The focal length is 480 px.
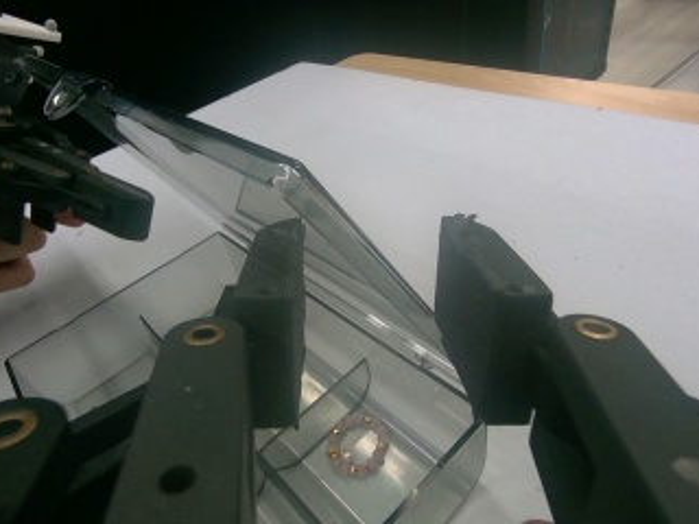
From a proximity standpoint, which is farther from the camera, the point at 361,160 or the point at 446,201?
the point at 361,160

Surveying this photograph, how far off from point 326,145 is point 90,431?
39.1 centimetres

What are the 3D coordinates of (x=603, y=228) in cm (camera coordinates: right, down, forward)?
(15.1, -2.0, 28.3)

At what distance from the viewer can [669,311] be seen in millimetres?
229

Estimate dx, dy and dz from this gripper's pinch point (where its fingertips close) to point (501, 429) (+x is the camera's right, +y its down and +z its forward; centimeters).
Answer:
(5.7, 6.3, 8.5)

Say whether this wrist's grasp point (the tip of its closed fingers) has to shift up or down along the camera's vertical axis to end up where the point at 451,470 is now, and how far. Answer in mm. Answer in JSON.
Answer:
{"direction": "down", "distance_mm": 60}

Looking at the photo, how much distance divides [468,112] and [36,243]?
1.172 ft

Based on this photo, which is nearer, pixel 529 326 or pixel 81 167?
pixel 529 326

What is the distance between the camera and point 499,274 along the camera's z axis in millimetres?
81

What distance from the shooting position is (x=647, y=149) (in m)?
0.338

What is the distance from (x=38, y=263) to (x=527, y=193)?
0.366 metres

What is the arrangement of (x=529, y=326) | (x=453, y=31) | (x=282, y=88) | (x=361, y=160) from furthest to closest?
(x=453, y=31) > (x=282, y=88) > (x=361, y=160) > (x=529, y=326)

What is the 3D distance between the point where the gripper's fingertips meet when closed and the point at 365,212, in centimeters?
23.0

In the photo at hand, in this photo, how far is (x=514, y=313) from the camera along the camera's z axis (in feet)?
0.251

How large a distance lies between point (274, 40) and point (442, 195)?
2.274ft

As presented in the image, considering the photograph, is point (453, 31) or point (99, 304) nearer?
point (99, 304)

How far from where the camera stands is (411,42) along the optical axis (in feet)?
3.839

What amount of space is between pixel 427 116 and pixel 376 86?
10.8cm

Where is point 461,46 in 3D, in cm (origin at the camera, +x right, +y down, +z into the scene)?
(31.4, -60.1, 132.9)

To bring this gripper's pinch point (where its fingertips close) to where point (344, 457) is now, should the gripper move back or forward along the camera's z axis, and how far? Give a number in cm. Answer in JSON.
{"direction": "forward", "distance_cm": 8.5}

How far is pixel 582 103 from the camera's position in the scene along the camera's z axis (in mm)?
441

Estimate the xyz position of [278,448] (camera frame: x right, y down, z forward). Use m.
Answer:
(-0.031, 0.081, 0.206)

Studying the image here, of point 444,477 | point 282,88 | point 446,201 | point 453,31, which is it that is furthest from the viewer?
point 453,31

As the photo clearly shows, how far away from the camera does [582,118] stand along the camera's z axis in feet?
1.277

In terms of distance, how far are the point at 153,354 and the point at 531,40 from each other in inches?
65.78

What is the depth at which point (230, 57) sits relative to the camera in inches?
33.01

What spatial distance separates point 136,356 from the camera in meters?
0.257
